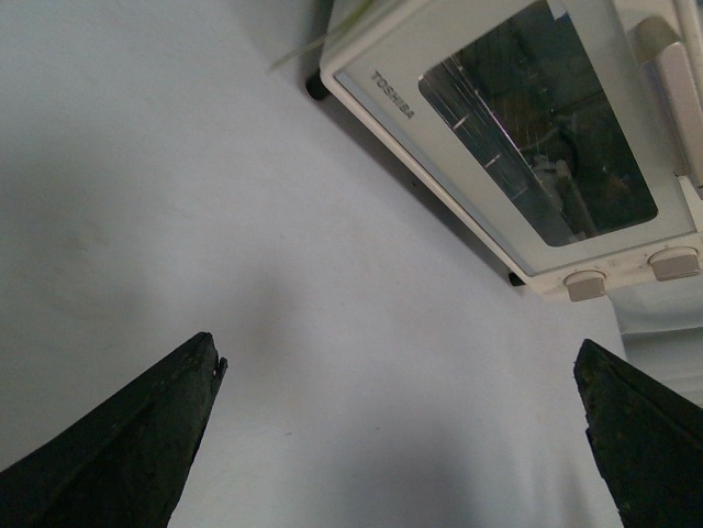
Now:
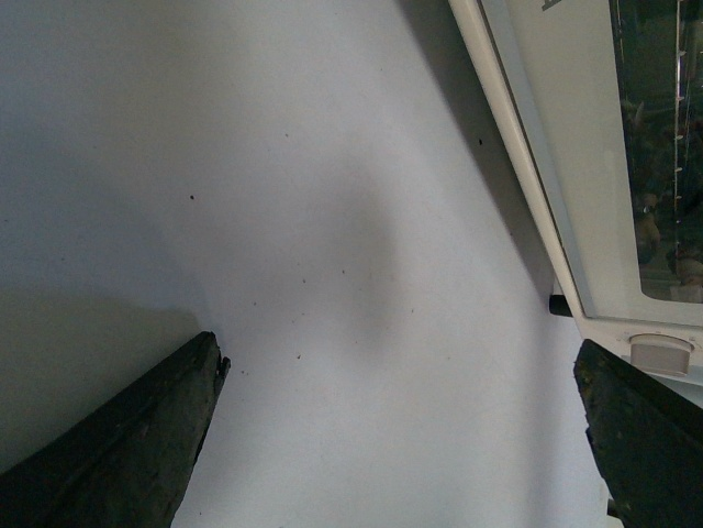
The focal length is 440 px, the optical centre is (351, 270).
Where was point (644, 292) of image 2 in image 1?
[551, 244]
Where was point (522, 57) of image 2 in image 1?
[409, 139]
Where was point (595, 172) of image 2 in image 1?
[476, 181]
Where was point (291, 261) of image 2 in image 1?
[326, 260]
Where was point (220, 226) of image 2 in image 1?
[293, 247]
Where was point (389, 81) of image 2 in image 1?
[348, 168]
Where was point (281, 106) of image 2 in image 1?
[303, 194]
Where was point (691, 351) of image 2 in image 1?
[604, 277]
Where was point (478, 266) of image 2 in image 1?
[436, 257]
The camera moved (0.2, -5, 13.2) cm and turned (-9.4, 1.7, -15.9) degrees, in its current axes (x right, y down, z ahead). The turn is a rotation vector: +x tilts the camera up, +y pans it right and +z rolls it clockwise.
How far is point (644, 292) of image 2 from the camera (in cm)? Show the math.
In image 1: (551, 244)
Lens distortion: small
Without the rotation = (551, 244) rotated by (9.4, -1.7, 15.9) degrees = (547, 227)
Disparity in x = 547 - 644 = -97 px
Pixels from centre = 547 - 351 = 196 px
Depth = (focal length · move right - pixels from centre · move ahead) / disparity = (440 · 0.2 - 196 · 13.2) / (-97) = (88 - 2587.2) / (-97) = -2499.2 / (-97) = 25.8 cm
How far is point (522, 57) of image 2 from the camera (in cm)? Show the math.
In image 1: (409, 139)
Lens distortion: small
Without the rotation = (409, 139) rotated by (9.4, -1.7, 15.9) degrees = (445, 78)
Disparity in x = 445 - 522 = -77 px
Pixels from centre = 445 - 351 = 94 px
Depth = (focal length · move right - pixels from centre · move ahead) / disparity = (440 · 0.2 - 94 · 13.2) / (-77) = (88 - 1240.8) / (-77) = -1152.8 / (-77) = 15.0 cm
